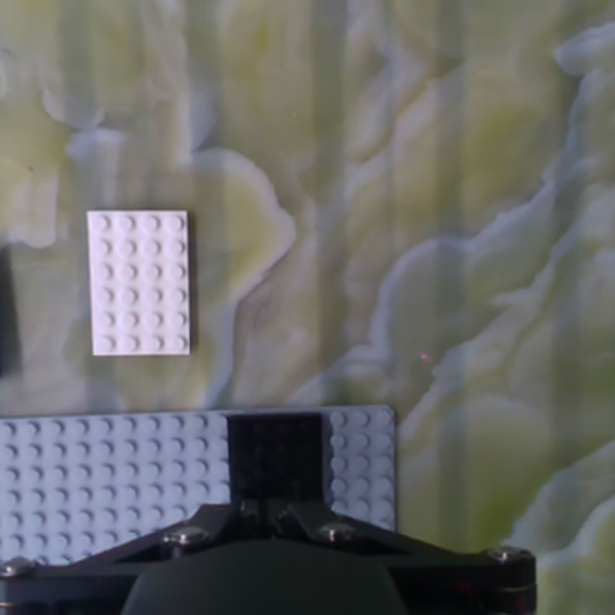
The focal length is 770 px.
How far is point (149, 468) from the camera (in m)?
0.263
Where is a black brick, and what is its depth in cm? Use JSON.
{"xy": [275, 453], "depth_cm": 25.8}
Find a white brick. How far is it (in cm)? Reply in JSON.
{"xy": [139, 281], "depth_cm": 25.3}
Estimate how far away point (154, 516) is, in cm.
26.5
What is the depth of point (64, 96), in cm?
24.7
